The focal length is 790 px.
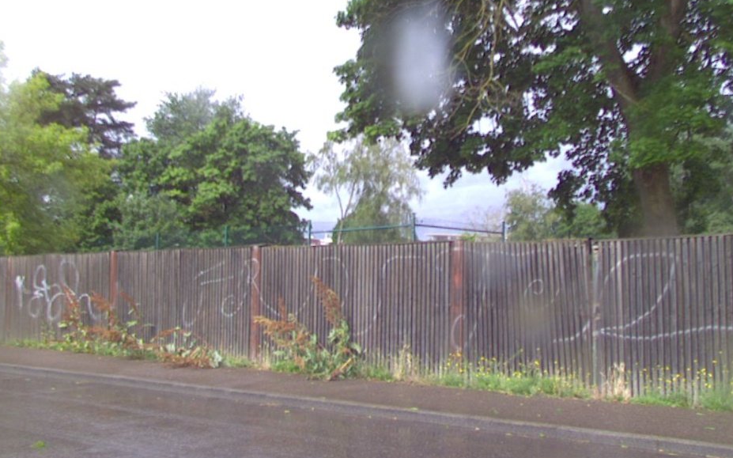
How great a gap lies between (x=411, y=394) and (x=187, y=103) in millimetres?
69784

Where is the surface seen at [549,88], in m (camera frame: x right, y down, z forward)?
(4.53, -3.36, 19.83)

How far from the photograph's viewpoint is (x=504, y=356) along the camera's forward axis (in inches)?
434

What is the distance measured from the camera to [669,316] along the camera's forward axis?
9854mm

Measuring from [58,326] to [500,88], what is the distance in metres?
10.6

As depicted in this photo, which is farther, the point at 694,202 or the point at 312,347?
the point at 694,202

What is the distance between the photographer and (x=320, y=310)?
12.9 meters

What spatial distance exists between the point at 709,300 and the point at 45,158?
766 inches

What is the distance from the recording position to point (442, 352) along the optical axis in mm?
11600

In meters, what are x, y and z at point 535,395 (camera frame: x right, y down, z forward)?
(2.19, 2.10, 10.26)

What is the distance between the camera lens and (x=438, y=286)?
1171 centimetres

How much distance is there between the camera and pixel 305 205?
73.5 m

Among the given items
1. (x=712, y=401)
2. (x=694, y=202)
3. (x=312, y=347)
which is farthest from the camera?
(x=694, y=202)

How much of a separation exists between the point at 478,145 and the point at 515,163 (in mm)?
1647

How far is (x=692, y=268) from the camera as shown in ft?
32.0

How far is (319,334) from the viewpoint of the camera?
12.9m

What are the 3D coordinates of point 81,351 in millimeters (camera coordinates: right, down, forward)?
(-5721, 2400, 15575)

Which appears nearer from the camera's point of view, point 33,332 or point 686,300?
point 686,300

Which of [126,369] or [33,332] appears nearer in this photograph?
[126,369]

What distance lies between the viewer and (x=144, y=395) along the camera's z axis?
1124 centimetres

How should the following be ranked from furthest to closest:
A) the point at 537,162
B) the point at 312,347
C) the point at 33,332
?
the point at 537,162, the point at 33,332, the point at 312,347

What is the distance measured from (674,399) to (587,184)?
12.8 meters

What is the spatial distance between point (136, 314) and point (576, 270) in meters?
8.62
